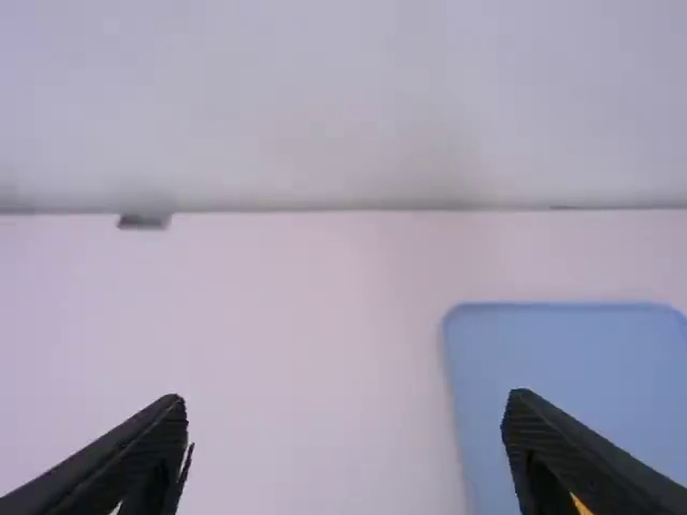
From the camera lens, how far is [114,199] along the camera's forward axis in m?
0.568

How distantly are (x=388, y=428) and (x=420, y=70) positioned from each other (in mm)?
362

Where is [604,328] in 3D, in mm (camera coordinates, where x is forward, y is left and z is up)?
(447, -279, -71)

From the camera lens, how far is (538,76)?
45.1 centimetres

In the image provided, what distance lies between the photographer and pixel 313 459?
14.25 inches

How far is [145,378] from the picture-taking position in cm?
40.8

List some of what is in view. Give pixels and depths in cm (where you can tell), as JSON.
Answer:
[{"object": "yellow model", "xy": [580, 504]}, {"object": "blue tray", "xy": [547, 359], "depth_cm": 42.2}]

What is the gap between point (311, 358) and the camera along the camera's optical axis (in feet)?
1.396

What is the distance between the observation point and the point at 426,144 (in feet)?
1.680

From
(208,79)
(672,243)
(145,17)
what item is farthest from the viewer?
(672,243)

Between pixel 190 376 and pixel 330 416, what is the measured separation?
0.469 feet

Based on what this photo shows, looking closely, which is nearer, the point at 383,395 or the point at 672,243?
the point at 383,395

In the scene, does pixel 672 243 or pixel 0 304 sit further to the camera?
pixel 672 243

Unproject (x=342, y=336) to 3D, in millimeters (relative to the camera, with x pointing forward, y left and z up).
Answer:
(443, 2, -78)

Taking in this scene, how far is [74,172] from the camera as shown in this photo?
1.751 ft

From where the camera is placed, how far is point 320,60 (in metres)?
0.434

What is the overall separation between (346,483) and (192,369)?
18.3 centimetres

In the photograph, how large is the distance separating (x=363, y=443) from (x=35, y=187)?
52.9cm
